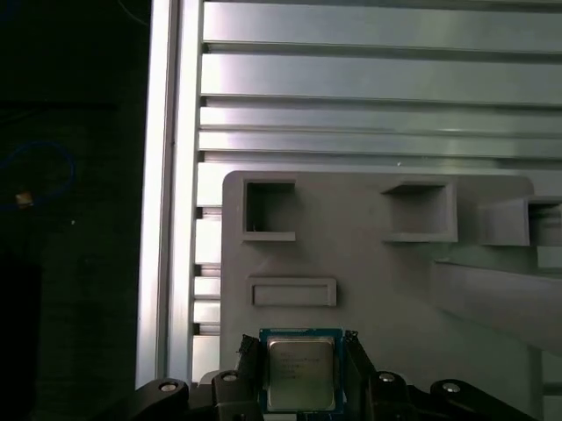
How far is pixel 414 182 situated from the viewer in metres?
0.201

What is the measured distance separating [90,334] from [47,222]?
0.372 meters

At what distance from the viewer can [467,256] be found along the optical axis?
0.237m

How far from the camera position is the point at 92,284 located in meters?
1.057

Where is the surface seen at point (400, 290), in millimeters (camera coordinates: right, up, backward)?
(81, -51, -234)

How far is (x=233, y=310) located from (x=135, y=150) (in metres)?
1.000

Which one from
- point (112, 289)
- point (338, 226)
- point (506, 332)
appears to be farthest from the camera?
point (112, 289)

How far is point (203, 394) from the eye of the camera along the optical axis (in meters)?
0.104

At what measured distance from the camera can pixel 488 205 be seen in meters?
0.234

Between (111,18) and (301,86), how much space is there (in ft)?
3.868

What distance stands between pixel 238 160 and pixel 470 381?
0.219m

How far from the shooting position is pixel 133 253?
3.498ft

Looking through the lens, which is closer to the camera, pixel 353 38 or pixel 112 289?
pixel 353 38

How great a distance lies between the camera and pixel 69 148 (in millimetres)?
1090

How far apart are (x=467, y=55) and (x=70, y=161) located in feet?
3.800

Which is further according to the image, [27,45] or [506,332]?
[27,45]

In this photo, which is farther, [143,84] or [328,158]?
[143,84]

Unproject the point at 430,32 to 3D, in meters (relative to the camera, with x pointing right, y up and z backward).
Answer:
(0.111, 0.136, -0.255)

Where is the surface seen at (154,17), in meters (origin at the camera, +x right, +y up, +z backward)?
(-0.092, 0.144, -0.251)

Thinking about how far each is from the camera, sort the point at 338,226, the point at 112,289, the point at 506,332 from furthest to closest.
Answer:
the point at 112,289
the point at 338,226
the point at 506,332

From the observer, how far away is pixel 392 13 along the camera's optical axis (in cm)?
25.5

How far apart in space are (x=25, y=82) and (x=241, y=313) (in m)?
1.274

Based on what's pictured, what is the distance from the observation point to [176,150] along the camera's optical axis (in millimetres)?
245
